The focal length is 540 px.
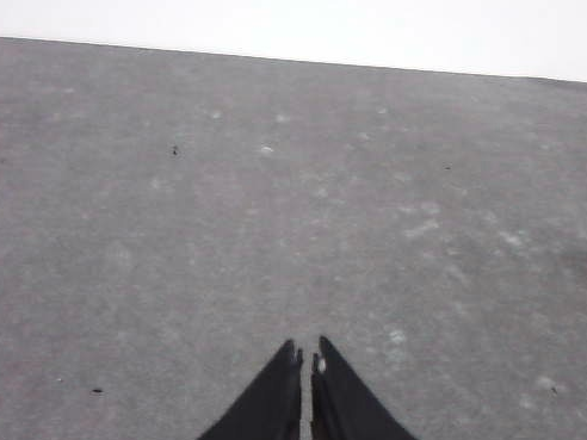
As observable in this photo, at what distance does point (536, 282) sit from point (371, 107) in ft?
0.996

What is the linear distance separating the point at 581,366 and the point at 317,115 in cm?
35.7

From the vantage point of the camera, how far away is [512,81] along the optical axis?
0.732 meters

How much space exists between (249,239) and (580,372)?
209 mm

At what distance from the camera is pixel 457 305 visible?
1.063 ft

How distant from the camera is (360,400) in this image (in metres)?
0.095

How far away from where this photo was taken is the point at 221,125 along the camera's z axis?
20.30 inches

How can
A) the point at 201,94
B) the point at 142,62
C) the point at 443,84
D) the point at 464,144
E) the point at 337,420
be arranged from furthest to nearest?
the point at 443,84 > the point at 142,62 > the point at 201,94 > the point at 464,144 > the point at 337,420

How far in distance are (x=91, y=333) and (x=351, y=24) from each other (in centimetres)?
55.0

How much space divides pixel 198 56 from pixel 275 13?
0.110 metres

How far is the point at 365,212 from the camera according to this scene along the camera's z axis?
405 mm

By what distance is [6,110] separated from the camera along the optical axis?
498 mm

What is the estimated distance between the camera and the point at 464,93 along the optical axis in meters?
0.670

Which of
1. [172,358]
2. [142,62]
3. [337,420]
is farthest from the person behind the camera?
[142,62]

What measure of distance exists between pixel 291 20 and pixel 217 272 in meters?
0.463

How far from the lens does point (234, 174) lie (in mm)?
437

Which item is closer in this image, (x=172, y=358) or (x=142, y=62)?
(x=172, y=358)

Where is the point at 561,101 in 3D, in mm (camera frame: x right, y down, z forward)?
(336, -148, 678)

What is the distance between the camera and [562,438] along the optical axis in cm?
25.0

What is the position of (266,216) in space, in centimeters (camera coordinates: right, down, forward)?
(-1.9, -0.3, 38.8)

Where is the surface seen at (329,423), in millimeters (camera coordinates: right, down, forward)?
(6, 33, 89)

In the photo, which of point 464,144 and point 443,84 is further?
point 443,84

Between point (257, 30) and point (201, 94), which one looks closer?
point (201, 94)
